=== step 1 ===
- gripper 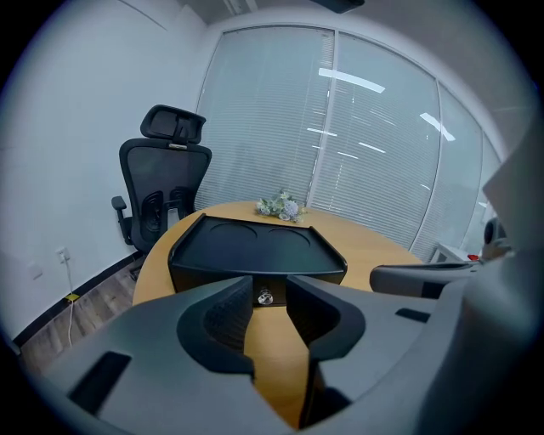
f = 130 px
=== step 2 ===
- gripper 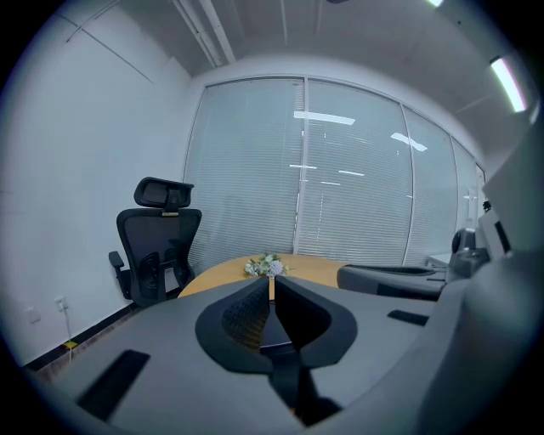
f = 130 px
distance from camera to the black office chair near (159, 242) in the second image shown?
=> 56.1 centimetres
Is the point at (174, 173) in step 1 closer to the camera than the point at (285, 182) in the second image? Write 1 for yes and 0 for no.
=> 1
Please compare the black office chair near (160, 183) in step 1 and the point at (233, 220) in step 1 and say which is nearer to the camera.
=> the point at (233, 220) in step 1
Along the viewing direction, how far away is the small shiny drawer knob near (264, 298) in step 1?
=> 13.4 centimetres
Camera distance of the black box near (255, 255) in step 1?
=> 16.3 centimetres
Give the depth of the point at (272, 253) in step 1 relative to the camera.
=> 17.4 centimetres
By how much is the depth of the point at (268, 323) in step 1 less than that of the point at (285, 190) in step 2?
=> 78.7 centimetres
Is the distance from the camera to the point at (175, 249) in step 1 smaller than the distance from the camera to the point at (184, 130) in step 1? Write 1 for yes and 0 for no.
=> 1
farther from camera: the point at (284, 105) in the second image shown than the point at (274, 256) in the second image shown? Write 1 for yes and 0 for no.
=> 1
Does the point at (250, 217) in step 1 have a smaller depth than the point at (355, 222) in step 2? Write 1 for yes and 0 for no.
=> 1
